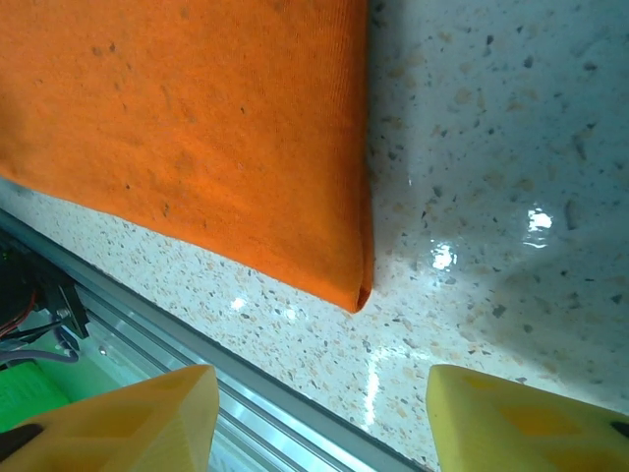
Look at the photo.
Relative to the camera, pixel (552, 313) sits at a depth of 87 millimeters.
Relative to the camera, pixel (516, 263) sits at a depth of 88 millimeters.
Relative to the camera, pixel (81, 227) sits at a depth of 257 millimeters.
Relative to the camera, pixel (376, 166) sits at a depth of 100 millimeters.
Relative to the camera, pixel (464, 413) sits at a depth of 71 millimeters.
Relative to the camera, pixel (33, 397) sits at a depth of 616 millimeters.
